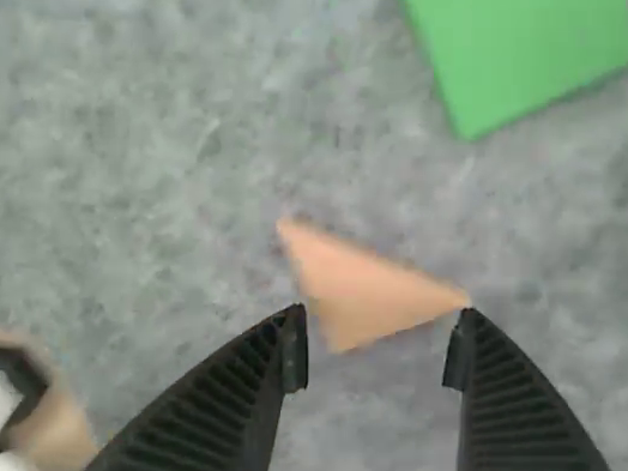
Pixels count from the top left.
(1) What depth does the camera see the small light-orange triangle at (362,290) at?
(a) 12.2 centimetres
(b) 6.3 centimetres
Solution: a
(2) Could you tell me how far apart the green square at (517,29) and the small light-orange triangle at (362,290) really are?
(a) 6.2 centimetres
(b) 12.4 centimetres
Solution: a
(3) Tell which is farther away: the green square at (517,29) or pixel (47,275).
(a) pixel (47,275)
(b) the green square at (517,29)
Solution: a
(4) Give the depth of pixel (428,205) relative to the camera.
(a) 12.2 centimetres
(b) 18.2 centimetres
Solution: a
(5) What depth would a depth sensor at the camera report for pixel (470,251)?
(a) 7.8 centimetres
(b) 20.4 centimetres
(c) 12.6 centimetres
(d) 32.8 centimetres
Solution: c
(6) What's the depth to pixel (199,148)?
(a) 11.8 centimetres
(b) 1.4 centimetres
(c) 5.8 centimetres
(d) 2.8 centimetres
Solution: a
(7) Estimate the distance that separates pixel (152,125) and pixel (245,328).
(a) 2.0 centimetres
(b) 1.2 centimetres
(c) 3.3 centimetres
(d) 5.3 centimetres
Solution: d
